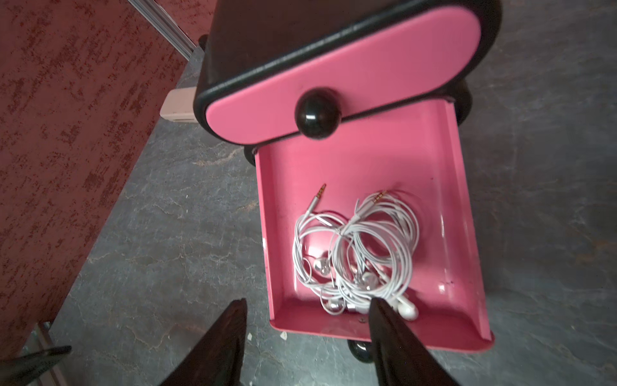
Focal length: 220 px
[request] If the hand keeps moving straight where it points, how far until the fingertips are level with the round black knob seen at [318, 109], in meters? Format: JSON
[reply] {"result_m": 0.074}
